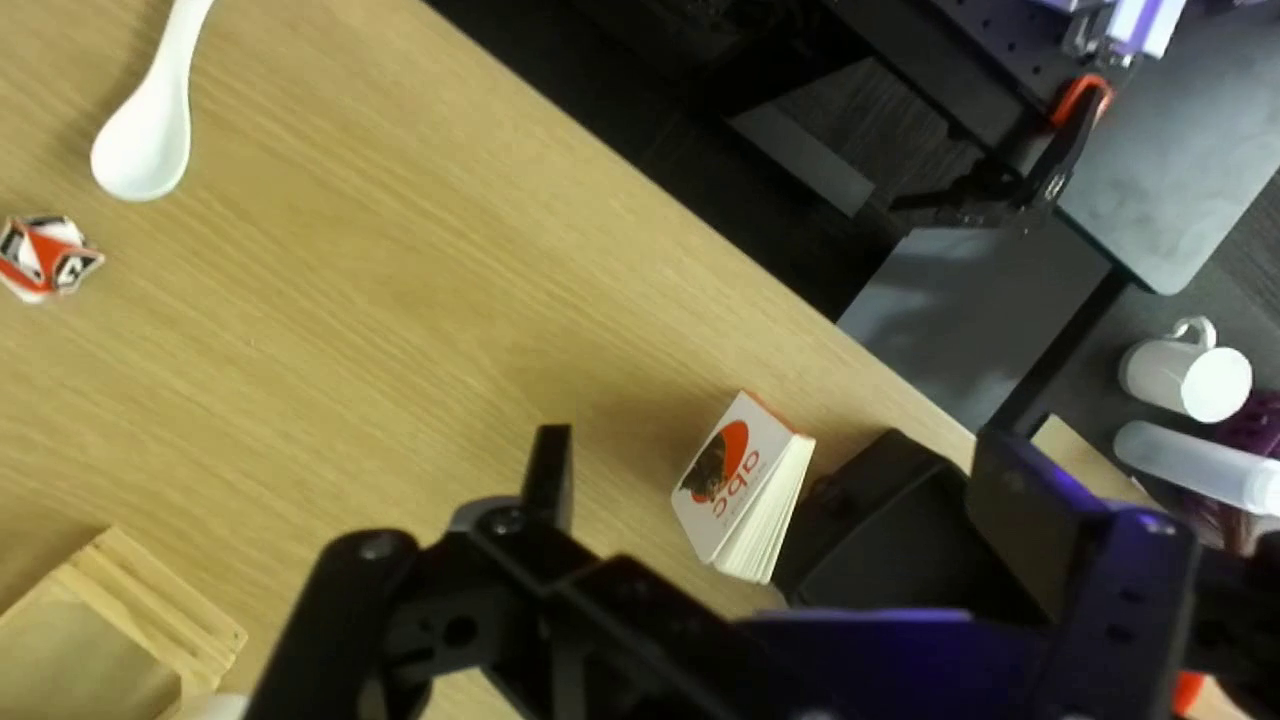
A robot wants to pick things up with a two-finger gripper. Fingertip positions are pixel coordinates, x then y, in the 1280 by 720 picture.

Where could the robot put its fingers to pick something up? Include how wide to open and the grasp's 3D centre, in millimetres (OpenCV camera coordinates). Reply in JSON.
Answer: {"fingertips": [[670, 513], [795, 526]], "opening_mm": 77, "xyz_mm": [56, 93, 436]}

